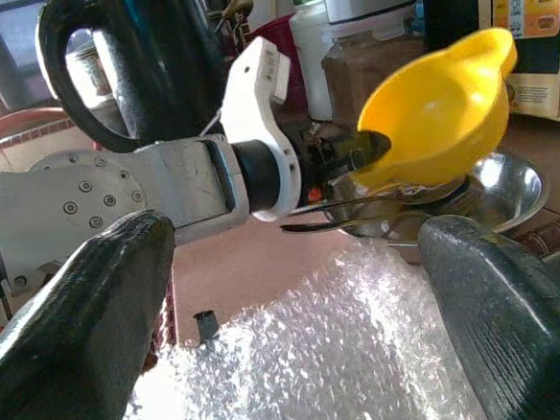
**The yellow bowl seen at (445, 102) — depth? Round it.**
31 centimetres.

**Which of the two, pixel (198, 338) or pixel (457, 280), is further from the camera?**
Pixel (198, 338).

**Find the depth of pixel (199, 204). Round it.**
21 centimetres.

